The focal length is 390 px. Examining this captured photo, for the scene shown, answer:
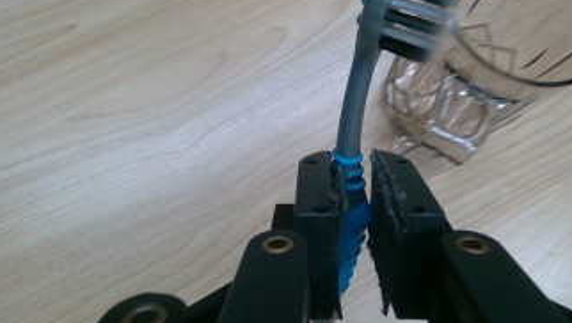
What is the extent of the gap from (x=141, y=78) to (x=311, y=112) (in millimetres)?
106

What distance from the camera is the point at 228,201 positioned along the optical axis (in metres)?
0.224

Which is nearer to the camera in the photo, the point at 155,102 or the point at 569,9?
the point at 569,9

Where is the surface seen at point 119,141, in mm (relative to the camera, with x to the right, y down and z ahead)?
(-96, -12, 231)

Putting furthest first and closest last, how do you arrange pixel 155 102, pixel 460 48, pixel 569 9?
pixel 155 102 > pixel 569 9 > pixel 460 48

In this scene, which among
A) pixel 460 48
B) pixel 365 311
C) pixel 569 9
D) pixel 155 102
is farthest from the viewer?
pixel 155 102

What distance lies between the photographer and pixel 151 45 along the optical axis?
9.76 inches

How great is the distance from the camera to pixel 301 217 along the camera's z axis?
3.14 inches

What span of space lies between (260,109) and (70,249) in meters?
0.130

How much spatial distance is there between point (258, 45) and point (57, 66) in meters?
0.122

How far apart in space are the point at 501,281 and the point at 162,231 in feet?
0.624

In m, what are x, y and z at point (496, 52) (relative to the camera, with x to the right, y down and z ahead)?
(0.126, -0.066, 0.221)

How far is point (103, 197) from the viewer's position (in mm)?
223

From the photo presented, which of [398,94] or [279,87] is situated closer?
[398,94]

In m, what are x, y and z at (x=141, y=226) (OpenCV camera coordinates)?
(-0.080, 0.036, 0.219)

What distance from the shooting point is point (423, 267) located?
7.8cm

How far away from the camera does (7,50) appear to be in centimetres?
24.4

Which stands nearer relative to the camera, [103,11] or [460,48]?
[460,48]

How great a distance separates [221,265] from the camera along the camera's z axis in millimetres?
215

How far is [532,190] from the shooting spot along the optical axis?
0.231 meters

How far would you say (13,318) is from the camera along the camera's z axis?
205mm

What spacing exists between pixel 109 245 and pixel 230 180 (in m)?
0.073
